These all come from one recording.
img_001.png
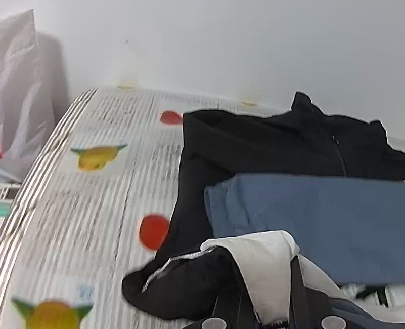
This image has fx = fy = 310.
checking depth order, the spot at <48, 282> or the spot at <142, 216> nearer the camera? the spot at <48, 282>
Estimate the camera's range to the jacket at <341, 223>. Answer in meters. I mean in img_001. 0.350 m
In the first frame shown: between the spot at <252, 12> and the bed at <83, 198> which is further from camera the spot at <252, 12>
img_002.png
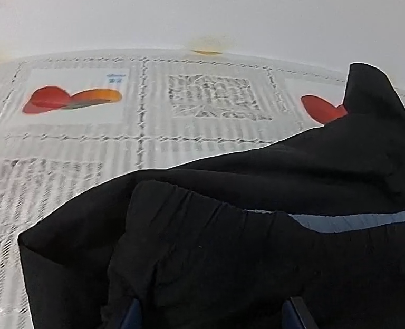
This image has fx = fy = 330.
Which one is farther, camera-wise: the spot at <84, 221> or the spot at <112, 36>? the spot at <112, 36>
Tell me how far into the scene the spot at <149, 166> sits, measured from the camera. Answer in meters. 0.206 m
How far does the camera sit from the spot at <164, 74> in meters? 0.303 m
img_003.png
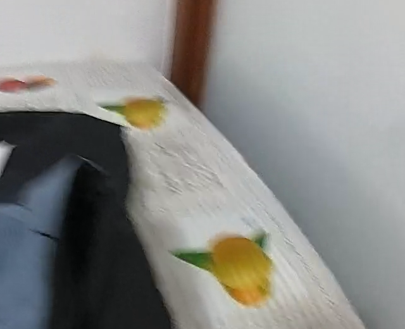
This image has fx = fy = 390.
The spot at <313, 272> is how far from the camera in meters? 0.280 m
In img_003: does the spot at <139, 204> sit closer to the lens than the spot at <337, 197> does yes
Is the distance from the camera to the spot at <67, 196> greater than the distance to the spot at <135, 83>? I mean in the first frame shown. no
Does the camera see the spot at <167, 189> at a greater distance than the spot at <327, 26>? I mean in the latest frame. no
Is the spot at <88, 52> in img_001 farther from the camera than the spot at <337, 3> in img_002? yes
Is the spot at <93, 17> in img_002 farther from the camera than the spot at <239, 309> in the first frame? yes
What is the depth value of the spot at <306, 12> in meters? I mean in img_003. 0.396 m
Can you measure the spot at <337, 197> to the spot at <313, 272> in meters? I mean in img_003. 0.135 m
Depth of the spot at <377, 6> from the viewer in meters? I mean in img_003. 0.312 m
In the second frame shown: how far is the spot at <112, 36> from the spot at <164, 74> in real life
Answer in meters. 0.082 m
